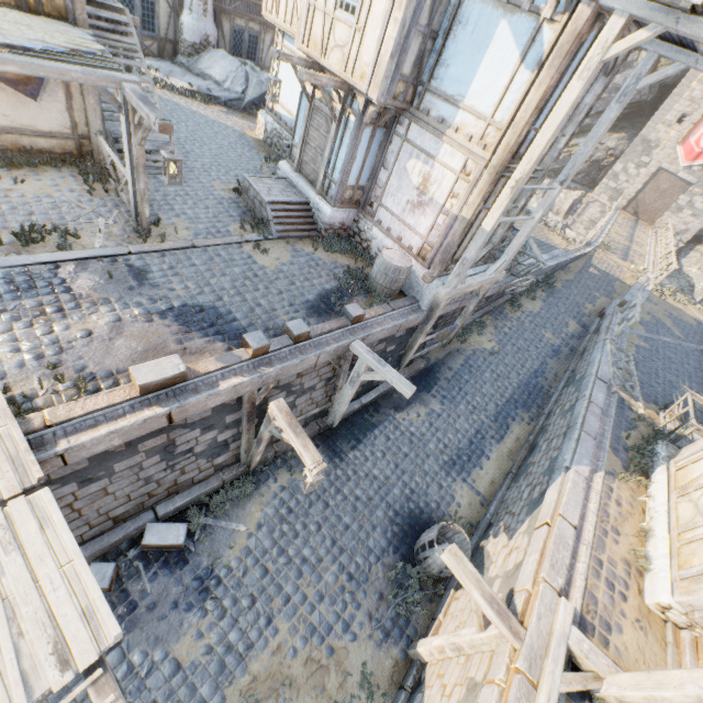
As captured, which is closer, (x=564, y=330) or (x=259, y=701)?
(x=259, y=701)

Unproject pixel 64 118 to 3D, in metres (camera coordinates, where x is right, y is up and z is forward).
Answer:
(-7.34, 5.97, 8.98)

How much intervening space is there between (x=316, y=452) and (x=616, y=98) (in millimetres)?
10240

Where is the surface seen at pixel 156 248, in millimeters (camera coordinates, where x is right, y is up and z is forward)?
(-4594, 2420, 8281)

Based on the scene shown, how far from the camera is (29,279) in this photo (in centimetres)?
662

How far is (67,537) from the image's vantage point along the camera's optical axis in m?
4.04

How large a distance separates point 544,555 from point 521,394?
7.68 meters

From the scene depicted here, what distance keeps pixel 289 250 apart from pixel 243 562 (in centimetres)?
789

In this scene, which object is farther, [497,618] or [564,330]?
[564,330]

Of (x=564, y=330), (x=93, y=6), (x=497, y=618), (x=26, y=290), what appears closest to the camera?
(x=497, y=618)

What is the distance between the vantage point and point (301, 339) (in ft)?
25.0

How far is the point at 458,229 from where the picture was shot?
8.80 m

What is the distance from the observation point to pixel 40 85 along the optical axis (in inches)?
320

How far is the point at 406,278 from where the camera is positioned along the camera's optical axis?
9.84m

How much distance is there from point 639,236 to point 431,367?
26.2 metres

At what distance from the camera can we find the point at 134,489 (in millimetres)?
6602

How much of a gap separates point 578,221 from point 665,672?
4038cm

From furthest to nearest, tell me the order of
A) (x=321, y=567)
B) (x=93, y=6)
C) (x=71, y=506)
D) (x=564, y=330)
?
(x=564, y=330) → (x=93, y=6) → (x=321, y=567) → (x=71, y=506)

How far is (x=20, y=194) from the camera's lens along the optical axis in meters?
8.12

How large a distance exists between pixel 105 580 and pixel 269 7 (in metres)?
17.4

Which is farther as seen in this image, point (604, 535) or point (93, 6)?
point (93, 6)

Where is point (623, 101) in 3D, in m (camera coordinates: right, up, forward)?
(6.17, 5.67, 7.97)

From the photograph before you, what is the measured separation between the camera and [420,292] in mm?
10195
